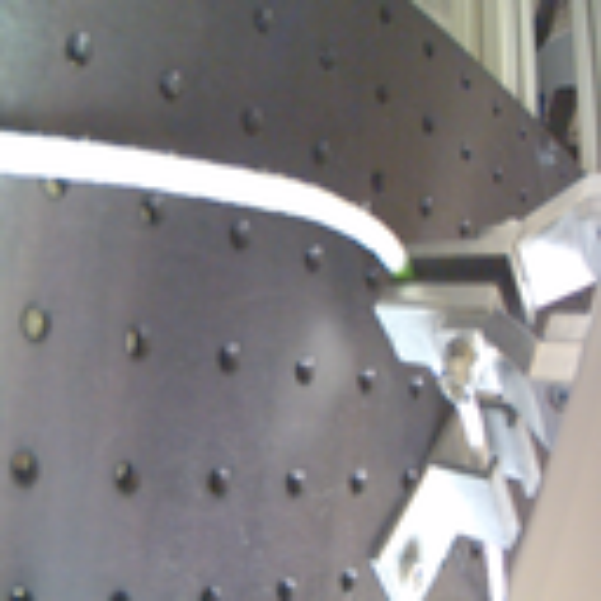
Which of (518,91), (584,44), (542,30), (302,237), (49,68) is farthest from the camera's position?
(542,30)

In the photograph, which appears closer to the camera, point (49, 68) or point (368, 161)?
point (49, 68)

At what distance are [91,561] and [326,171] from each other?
105 millimetres

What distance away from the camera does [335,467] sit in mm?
147

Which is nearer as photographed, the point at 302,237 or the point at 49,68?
the point at 49,68

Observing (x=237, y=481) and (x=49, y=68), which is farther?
(x=237, y=481)

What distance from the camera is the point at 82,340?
0.345 ft

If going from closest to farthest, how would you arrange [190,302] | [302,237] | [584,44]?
[190,302] → [302,237] → [584,44]

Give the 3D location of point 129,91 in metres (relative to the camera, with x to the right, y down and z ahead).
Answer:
(-0.041, -0.038, 0.113)

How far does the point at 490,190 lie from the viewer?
0.20 m

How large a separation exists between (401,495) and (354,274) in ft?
0.20

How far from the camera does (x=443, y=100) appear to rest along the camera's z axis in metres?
0.18

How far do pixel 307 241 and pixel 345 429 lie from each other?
45 millimetres

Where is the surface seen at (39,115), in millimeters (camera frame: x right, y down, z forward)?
(-58, -32, 100)

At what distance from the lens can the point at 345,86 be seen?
154 millimetres

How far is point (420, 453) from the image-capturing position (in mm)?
171

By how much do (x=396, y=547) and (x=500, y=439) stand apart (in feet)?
0.16

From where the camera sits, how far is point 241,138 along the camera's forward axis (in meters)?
0.13

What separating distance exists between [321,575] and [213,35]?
123mm

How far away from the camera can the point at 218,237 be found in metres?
0.13

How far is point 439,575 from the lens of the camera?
17.6 centimetres

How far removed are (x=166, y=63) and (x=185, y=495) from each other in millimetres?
83

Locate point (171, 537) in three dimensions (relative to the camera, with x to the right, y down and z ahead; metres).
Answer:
(-0.031, 0.045, 0.116)
